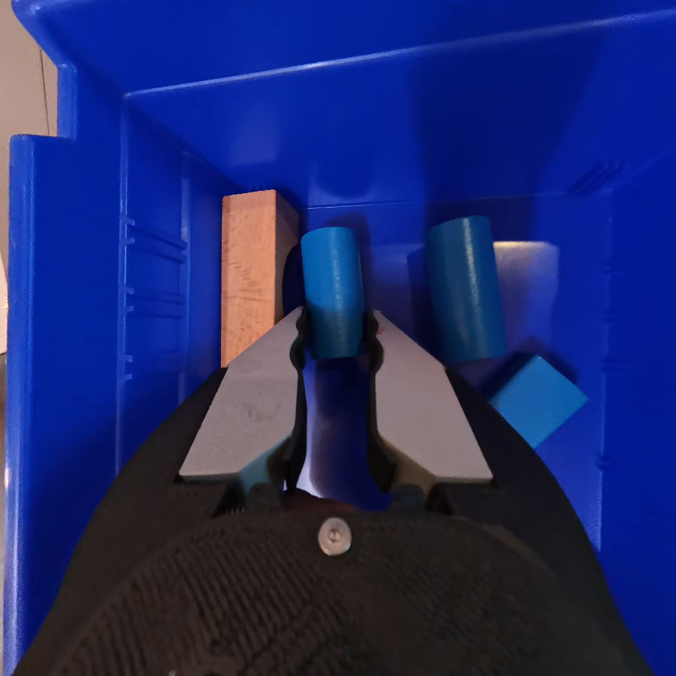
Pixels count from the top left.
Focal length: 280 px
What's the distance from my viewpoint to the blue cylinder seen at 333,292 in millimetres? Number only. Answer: 130
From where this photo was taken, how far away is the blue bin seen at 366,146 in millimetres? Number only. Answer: 113
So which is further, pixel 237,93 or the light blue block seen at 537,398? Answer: light blue block seen at 537,398
